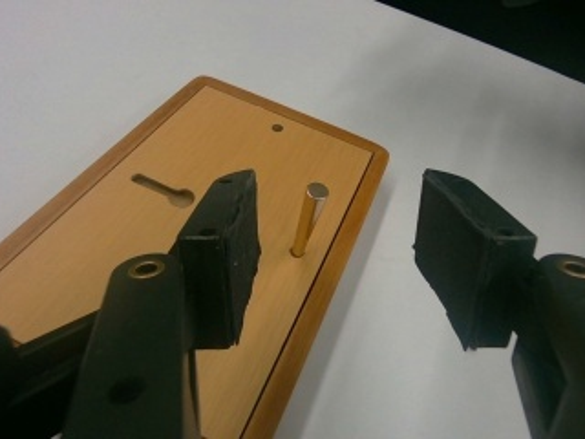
distance the spot at [370, 278] and the spot at [454, 396]
(in mm) No need to be exact.
The actual distance between the spot at [370, 278] and the spot at [454, 396] is close to 62 millimeters.

Let me know the depth of the spot at [139, 141]. (in mm) No need to be exact.
The z-distance from the camera to the spot at [139, 141] is 199 millimeters.

How far away does the spot at [569, 169] sit from the point where this was shot, in mm? No need to be exact.
Looking through the camera, the spot at [569, 169] is about 273 millimeters away.

Quick check: how far is the spot at [298, 75] from the spot at [205, 282], in mm? No need to be exact.
The spot at [298, 75] and the spot at [205, 282] sit about 244 millimeters from each other.

Farther one, the spot at [370, 278] or the spot at [205, 282]?
Comparing the spot at [205, 282] and the spot at [370, 278], the more distant object is the spot at [370, 278].

If I drew a straight line from the spot at [569, 169] to the spot at [139, 141], how long would it be, in mm? No need to be exact.
The distance from the spot at [569, 169] to the spot at [139, 141] is 284 millimeters.

